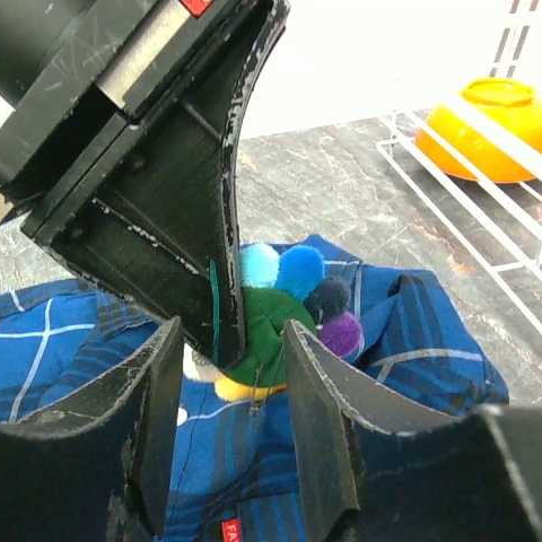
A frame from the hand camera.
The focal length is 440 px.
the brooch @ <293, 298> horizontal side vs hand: right
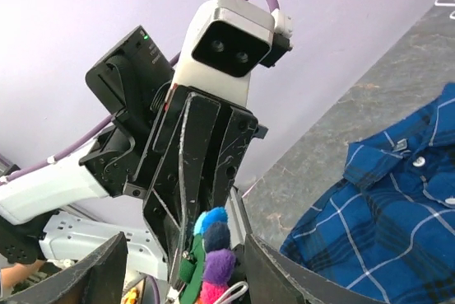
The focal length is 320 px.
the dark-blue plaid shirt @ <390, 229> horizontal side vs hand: right
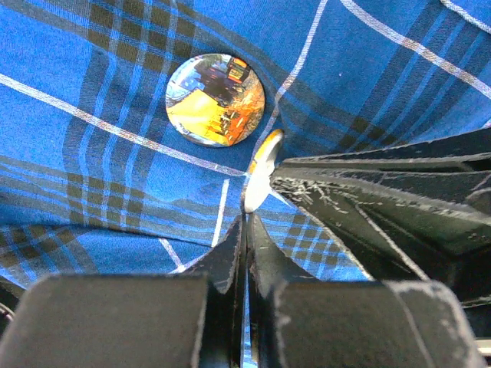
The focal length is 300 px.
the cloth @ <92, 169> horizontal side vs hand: left
